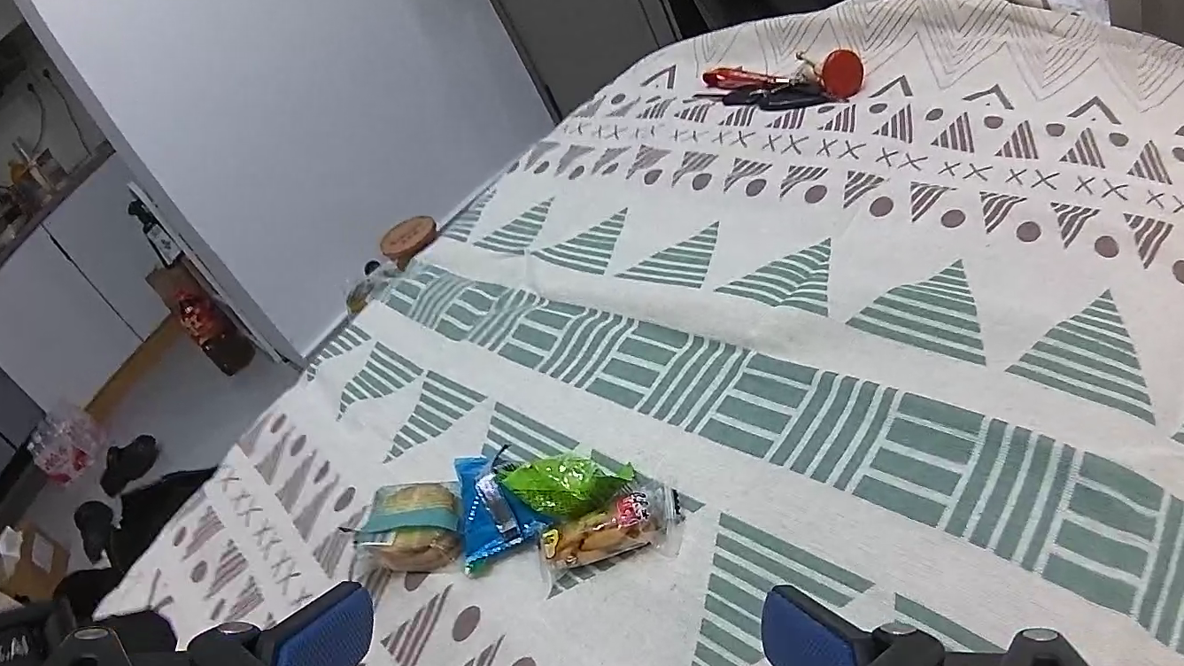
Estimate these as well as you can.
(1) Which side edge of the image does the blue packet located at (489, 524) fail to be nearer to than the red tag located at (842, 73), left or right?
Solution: right
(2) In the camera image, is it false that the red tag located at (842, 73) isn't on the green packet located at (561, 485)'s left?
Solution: no
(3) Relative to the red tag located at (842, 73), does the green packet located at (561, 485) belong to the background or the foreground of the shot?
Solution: the foreground
